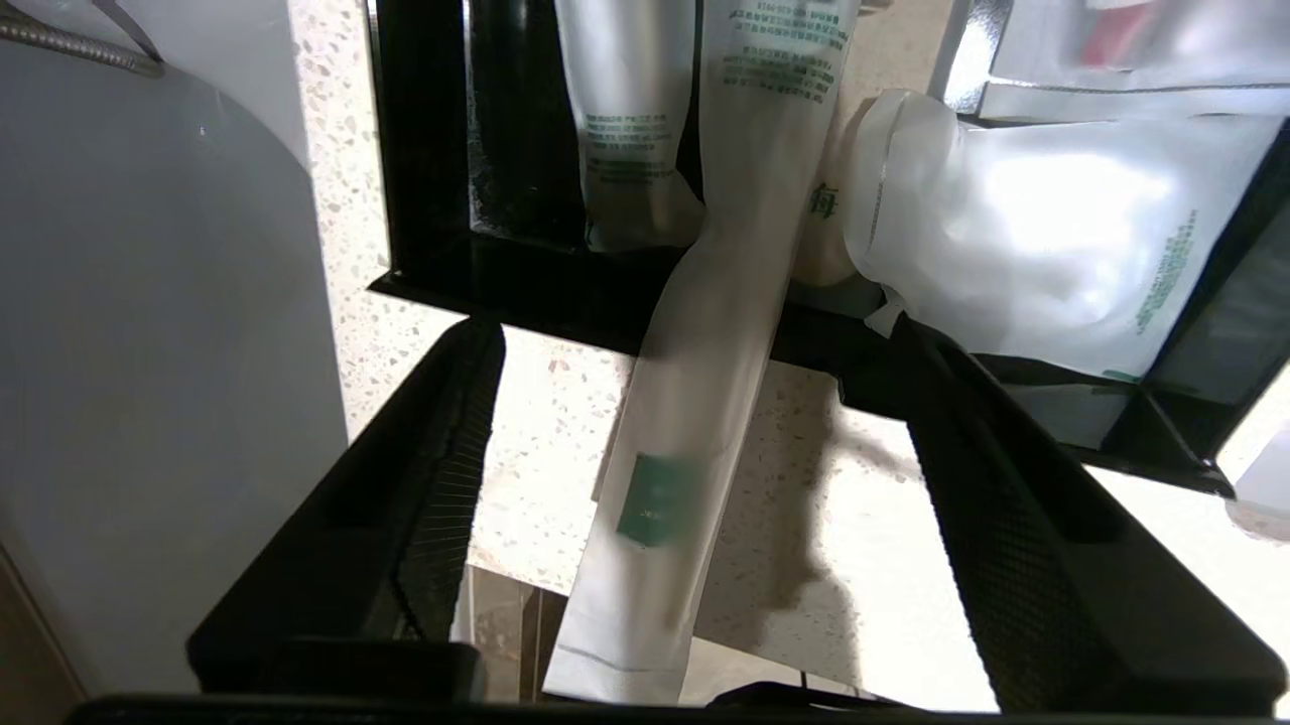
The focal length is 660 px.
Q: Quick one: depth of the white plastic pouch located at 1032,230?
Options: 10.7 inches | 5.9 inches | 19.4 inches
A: 5.9 inches
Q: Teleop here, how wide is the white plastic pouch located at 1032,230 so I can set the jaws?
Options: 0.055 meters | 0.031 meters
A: 0.055 meters
